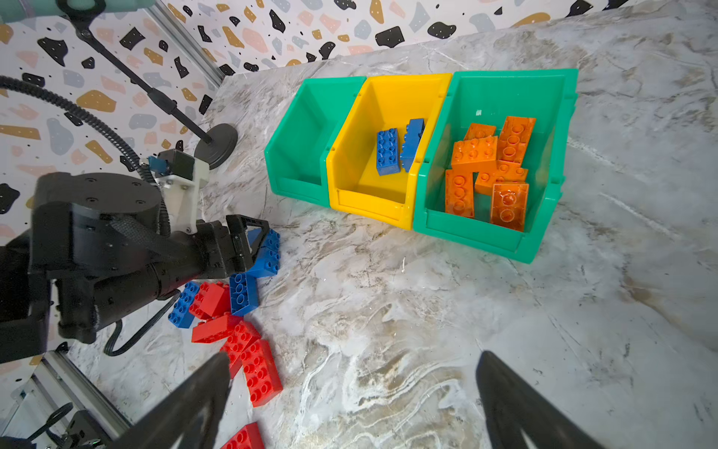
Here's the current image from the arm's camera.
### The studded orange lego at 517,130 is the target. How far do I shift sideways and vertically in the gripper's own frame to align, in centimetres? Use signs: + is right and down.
[19.9, -4.6]

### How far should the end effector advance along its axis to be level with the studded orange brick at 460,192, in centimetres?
23.2

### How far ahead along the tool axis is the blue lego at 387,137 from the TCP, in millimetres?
331

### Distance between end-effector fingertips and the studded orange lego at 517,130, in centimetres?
33.3

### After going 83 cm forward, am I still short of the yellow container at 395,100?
nope

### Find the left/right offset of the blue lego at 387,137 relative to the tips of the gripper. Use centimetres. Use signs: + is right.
4.8

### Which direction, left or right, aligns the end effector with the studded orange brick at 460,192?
right

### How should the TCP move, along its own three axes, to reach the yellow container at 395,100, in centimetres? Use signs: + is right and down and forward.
[5.8, -7.4, 34.2]

